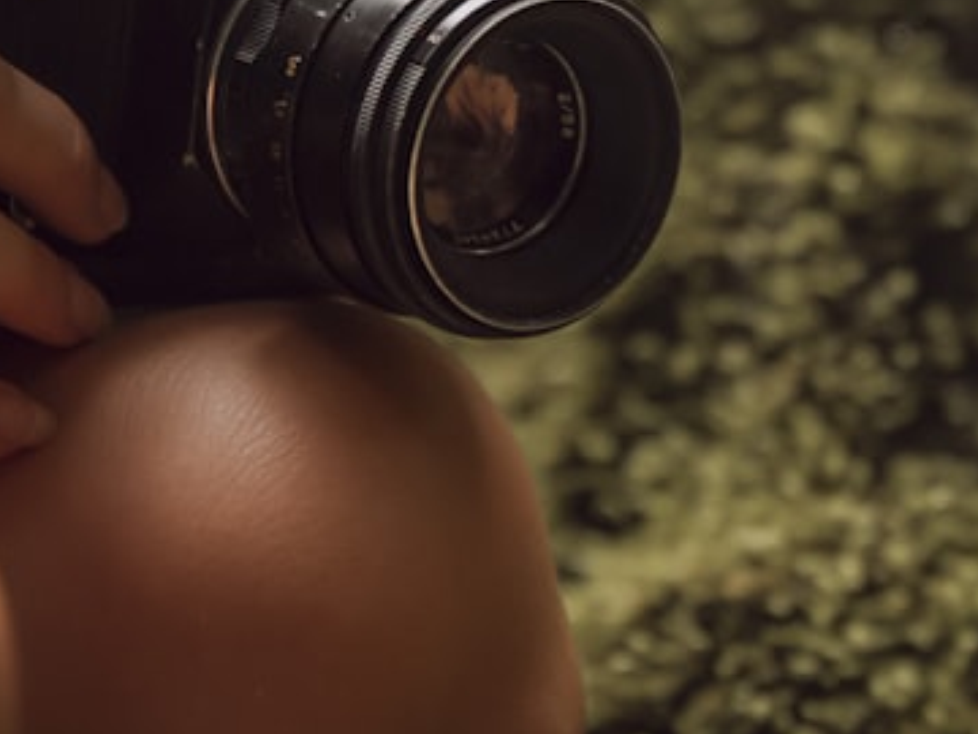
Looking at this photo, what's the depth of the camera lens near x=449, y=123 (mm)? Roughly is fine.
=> Approximately 593 millimetres.
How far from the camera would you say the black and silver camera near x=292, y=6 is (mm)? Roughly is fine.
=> It's about 589 millimetres away.
